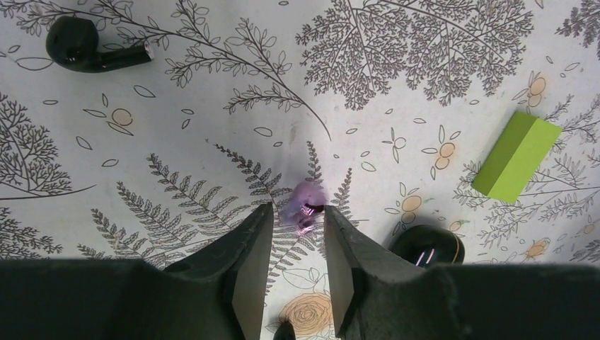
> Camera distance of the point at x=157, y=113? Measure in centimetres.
I'd say 12.6 cm.
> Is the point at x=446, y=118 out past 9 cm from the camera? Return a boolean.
true
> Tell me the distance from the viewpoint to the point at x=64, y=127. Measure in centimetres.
Estimated at 12.0 cm.
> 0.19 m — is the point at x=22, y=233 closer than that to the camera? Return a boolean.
true
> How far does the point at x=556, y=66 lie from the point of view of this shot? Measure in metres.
That's 0.165 m.
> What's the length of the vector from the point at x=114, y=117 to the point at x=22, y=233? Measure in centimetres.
The distance is about 6.9 cm.
